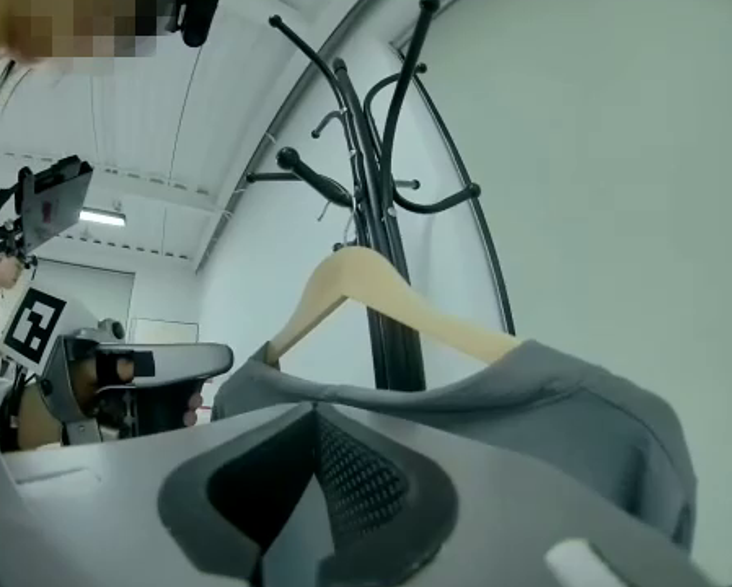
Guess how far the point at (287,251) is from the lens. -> 120.0 cm
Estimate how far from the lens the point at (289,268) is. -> 116.4 cm
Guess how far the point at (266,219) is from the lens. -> 148.0 cm
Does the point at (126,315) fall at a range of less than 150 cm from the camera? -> no
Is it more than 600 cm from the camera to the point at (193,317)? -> no
